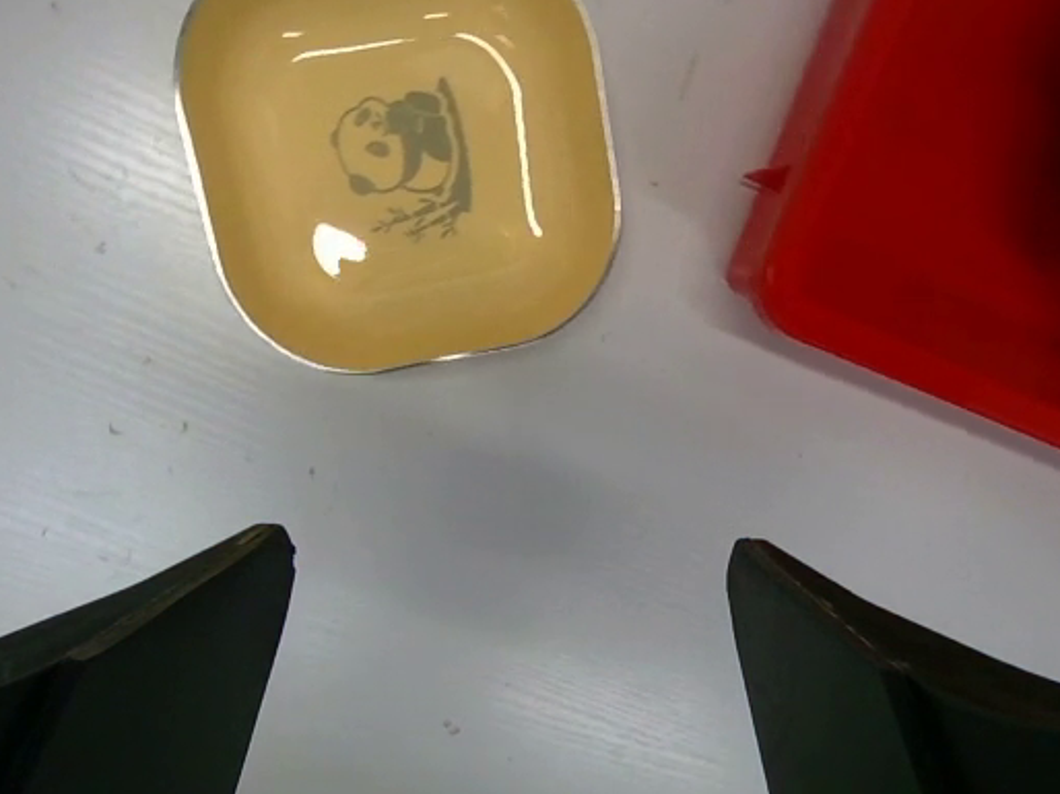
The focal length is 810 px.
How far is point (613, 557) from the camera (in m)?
0.362
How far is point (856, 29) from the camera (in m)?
0.258
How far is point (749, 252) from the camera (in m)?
0.322
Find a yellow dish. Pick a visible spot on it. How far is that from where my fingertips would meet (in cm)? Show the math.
Where the fingertips would meet: at (505, 547), depth ≈ 14.9 cm
Yellow dish: at (399, 141), depth ≈ 30.6 cm
Forward = object depth - fingertip depth = 30.6 - 14.9 = 15.7 cm
Right of the fingertips ≈ -4.7 cm
Down from the fingertips ≈ -13.6 cm
Distance = sqrt(forward^2 + right^2 + down^2) = sqrt(15.7^2 + (-4.7)^2 + (-13.6)^2) = 21.3 cm
